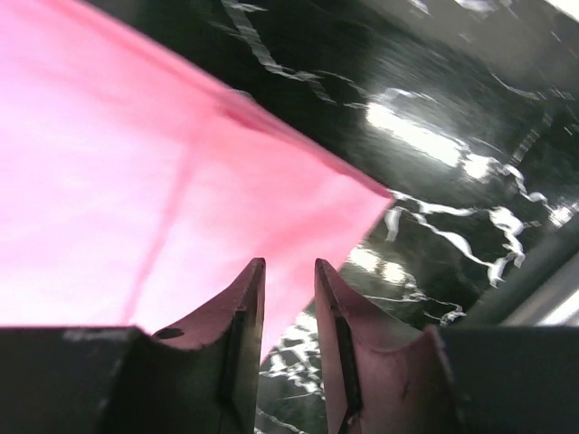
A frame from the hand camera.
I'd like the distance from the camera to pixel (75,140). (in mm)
210 millimeters, roughly.

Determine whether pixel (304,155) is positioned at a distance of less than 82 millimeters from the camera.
no

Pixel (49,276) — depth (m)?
Maybe 0.262 meters.

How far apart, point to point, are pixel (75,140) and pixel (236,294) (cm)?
I get 17.0 centimeters.

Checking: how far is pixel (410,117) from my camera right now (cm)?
18.4 centimeters from the camera.

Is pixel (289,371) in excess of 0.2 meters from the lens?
yes

